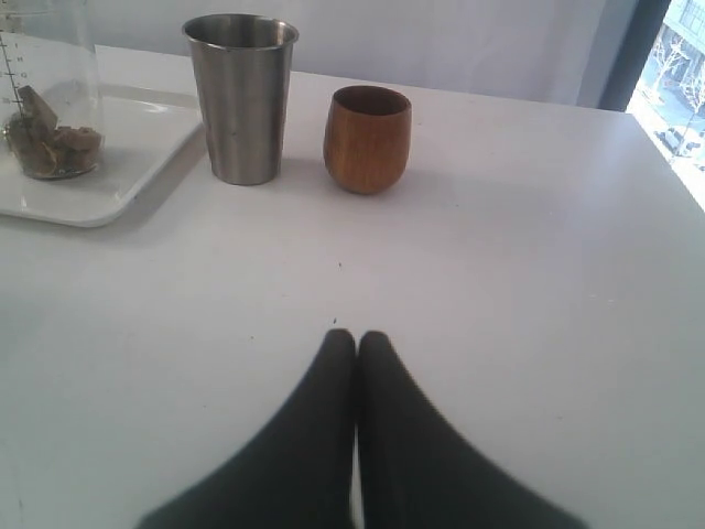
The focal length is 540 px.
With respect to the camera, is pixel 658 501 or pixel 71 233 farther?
pixel 71 233

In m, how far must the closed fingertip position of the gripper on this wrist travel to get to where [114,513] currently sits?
0.190

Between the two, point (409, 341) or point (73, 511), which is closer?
point (73, 511)

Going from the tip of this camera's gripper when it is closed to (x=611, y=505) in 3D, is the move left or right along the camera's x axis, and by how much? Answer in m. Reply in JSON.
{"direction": "right", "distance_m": 0.127}

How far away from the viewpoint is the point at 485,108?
27.46 inches

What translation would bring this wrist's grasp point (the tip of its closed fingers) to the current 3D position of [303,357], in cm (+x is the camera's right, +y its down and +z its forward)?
(-3.0, 3.7, 21.1)

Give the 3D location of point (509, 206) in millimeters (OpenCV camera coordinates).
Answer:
(146, -31, 500)

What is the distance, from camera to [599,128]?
0.674 meters

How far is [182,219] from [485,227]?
0.253 m

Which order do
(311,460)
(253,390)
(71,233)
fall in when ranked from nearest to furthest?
1. (311,460)
2. (253,390)
3. (71,233)

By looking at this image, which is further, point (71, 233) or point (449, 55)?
point (449, 55)

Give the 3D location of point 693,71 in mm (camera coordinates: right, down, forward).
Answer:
(1206, -598, 1928)

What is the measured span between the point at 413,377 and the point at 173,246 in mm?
206

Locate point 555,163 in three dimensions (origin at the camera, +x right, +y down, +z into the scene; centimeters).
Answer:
(21.8, -8.2, 58.2)

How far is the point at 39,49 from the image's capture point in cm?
40.3

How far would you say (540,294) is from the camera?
0.399 meters

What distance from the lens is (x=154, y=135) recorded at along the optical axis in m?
0.551

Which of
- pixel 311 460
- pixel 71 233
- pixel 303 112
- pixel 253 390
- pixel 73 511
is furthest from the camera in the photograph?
pixel 303 112

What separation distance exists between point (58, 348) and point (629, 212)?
1.571ft

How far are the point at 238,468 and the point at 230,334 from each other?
28.2cm

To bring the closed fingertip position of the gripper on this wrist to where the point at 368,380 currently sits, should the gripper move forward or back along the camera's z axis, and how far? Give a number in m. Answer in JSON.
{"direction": "back", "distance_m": 0.026}

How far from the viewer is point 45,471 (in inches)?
10.27

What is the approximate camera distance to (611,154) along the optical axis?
2.012 feet

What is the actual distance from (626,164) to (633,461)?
1.284 ft

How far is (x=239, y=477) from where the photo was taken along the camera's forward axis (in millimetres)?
65

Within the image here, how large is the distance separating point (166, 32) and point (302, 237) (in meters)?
0.487

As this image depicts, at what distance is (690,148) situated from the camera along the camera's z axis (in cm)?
195.8
